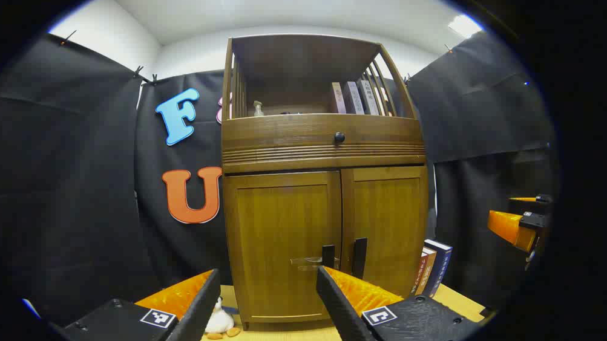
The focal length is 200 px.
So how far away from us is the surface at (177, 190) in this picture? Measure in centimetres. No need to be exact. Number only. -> 75
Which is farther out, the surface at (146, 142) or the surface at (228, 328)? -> surface at (146, 142)
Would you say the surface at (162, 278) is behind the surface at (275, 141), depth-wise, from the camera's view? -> yes
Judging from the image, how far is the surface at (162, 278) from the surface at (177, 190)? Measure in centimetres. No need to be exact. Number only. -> 57
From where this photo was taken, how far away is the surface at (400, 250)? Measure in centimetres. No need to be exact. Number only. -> 43
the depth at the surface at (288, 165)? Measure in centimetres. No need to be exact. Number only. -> 41
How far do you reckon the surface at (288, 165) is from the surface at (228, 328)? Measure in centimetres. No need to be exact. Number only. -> 59
